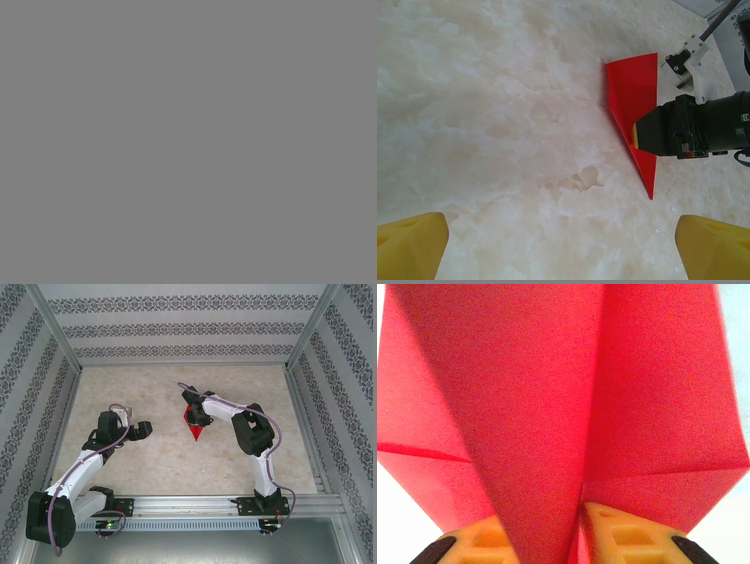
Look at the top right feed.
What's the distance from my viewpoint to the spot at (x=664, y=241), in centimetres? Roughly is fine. Around 30 cm.
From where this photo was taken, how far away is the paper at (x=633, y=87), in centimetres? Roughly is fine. It's roughly 33 cm from the lens.
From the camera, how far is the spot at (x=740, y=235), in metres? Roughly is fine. I'd say 0.07 m.
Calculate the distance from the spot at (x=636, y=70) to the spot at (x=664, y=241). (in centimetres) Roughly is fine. 24 cm
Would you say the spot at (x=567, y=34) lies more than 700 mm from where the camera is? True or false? False
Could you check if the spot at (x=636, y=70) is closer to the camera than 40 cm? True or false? True
